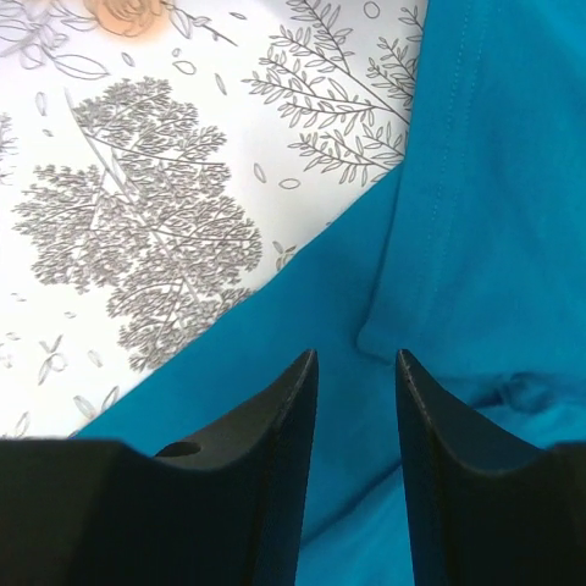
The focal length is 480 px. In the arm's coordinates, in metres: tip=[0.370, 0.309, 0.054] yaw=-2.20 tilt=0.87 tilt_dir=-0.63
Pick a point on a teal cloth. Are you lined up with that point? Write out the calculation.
Teal cloth: at (552, 247)
Going straight down, the gripper lands at: (355, 349)
Error right in the picture ≈ 0.072 m
Error up in the picture ≈ 0.037 m
Picture right, in the arm's axes = (cos(yaw), sin(yaw)) = (cos(-2.20), sin(-2.20)) = (-0.589, -0.808)
Picture up, in the arm's axes = (-sin(yaw), cos(yaw)) = (0.808, -0.589)
Move = error right * picture right + error up * picture up = 0.072 * (-0.589, -0.808) + 0.037 * (0.808, -0.589) = (-0.013, -0.080) m
New position = tip + move = (0.370, 0.309) + (-0.013, -0.080) = (0.357, 0.229) m
Distance to move = sqrt((-0.013)^2 + (-0.080)^2) = 0.081 m
Lined up (within 0.02 m)? 0.081 >= 0.02, so no
